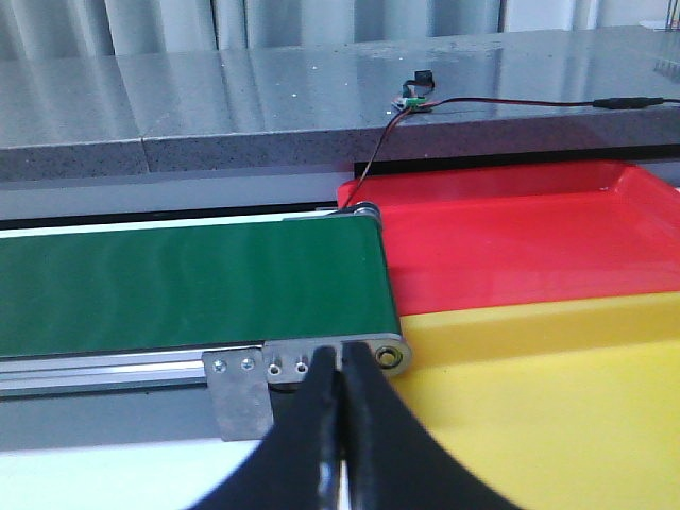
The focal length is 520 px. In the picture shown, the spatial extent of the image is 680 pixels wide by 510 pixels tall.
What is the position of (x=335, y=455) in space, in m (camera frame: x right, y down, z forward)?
(0.000, 0.030, 0.075)

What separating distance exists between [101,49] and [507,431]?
1.117 m

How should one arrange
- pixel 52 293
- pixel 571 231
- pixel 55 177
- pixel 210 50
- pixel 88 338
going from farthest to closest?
pixel 210 50 → pixel 55 177 → pixel 571 231 → pixel 52 293 → pixel 88 338

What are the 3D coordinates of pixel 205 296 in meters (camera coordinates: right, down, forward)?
(-0.083, 0.034, 0.331)

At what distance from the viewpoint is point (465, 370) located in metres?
0.354

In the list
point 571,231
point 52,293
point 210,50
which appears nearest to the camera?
point 52,293

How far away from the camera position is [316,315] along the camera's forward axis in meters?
0.308

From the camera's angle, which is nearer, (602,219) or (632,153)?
(602,219)

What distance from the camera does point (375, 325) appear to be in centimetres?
29.5

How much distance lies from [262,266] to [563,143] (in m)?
0.364

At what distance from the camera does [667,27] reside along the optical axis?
3.260ft

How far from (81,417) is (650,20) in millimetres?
1208

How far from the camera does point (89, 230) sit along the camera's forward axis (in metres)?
0.584

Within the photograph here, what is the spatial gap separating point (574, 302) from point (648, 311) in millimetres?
49

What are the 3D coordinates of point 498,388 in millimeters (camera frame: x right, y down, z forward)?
(104, 93, 338)

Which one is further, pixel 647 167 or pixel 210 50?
pixel 210 50

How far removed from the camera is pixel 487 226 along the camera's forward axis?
0.532 metres

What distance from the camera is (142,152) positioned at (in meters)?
0.548

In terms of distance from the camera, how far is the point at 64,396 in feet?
1.159

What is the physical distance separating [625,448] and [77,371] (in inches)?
12.04

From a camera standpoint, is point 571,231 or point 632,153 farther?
point 632,153

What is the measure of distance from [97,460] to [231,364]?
10.5 cm

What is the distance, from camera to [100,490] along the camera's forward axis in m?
0.294
